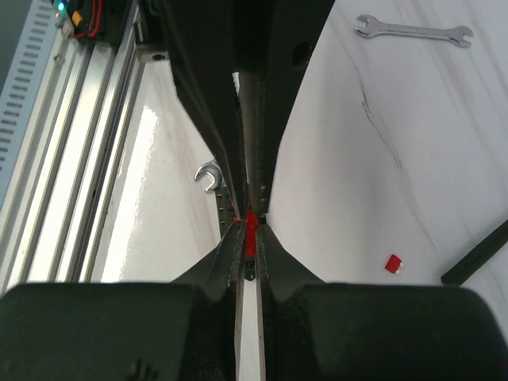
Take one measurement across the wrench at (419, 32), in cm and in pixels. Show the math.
Real size ~ 13.3 cm
Opposite edges: (364, 26), (462, 37)
Size in the image = sqrt((462 - 364)**2 + (37 - 26)**2) = 99 px
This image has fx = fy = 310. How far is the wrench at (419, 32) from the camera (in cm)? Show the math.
Depth = focal length * real size / size in the image = 310 * 13.3 / 99 = 41.6 cm
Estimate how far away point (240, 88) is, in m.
0.131
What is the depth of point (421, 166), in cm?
37.8
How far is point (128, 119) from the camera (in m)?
0.376
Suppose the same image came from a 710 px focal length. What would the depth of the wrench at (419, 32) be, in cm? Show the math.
Depth = focal length * real size / size in the image = 710 * 13.3 / 99 = 95.4 cm
